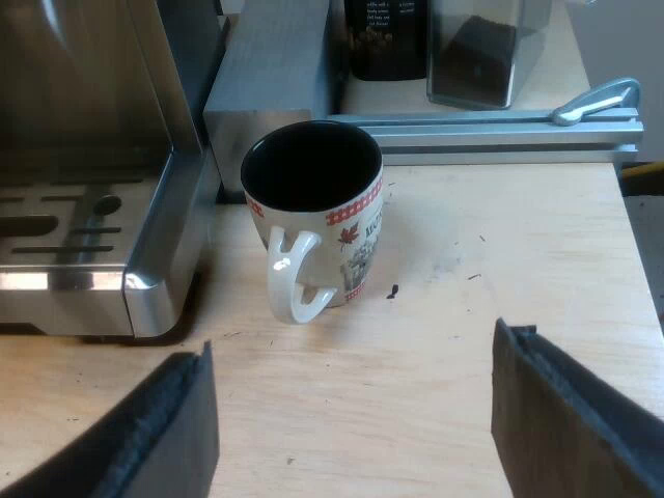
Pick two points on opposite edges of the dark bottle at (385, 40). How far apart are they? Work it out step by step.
Actual span: about 7.0 cm
Edge pixels: (347, 40), (425, 40)
Span in the image = 425 - 347 = 78 px
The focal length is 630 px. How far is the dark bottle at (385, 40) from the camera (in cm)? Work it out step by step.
Depth = focal length * actual span / span in the image = 630 * 7.0 / 78 = 56.5 cm
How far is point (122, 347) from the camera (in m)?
0.415
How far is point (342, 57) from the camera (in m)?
0.597
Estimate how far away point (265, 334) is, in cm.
41.1
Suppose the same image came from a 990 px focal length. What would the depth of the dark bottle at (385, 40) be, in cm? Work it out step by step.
Depth = focal length * actual span / span in the image = 990 * 7.0 / 78 = 88.8 cm
